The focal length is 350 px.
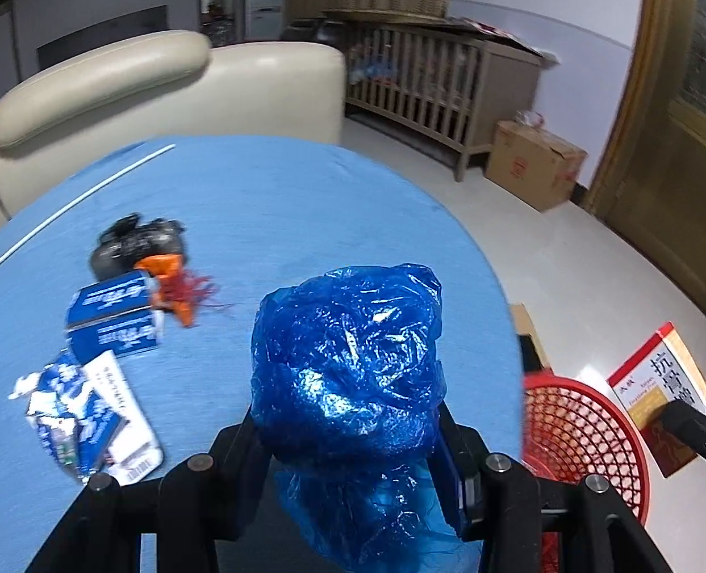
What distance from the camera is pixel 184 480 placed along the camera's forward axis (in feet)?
0.213

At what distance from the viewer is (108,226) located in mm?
407

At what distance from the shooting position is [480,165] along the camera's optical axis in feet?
6.824

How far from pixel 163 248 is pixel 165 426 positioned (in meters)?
0.180

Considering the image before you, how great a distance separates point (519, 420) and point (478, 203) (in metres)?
1.687

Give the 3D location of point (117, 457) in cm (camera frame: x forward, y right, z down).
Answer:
(18.2, -16.6, 11.8)

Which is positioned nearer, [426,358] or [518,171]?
[426,358]

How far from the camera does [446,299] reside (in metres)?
0.340

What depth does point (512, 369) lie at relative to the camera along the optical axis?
0.928 ft

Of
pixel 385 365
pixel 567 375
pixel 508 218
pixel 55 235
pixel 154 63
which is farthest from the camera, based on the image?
pixel 508 218

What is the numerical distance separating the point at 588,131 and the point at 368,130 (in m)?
1.560

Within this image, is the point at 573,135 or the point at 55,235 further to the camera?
the point at 573,135

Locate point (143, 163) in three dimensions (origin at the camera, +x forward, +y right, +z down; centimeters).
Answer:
(55.7, -40.0, -24.4)

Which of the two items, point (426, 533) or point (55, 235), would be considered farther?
point (55, 235)

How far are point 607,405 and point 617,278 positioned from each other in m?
1.551

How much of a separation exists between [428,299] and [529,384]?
11.60 inches

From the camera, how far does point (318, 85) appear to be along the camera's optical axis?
776 millimetres

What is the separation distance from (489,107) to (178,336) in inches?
76.33

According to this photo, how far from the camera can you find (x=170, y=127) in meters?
0.641

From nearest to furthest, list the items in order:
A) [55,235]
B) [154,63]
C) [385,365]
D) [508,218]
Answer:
1. [385,365]
2. [55,235]
3. [154,63]
4. [508,218]

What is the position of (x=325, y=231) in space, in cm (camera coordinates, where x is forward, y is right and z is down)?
(40.7, -3.3, -6.5)

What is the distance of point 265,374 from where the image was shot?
90 mm

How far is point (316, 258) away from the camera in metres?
0.370
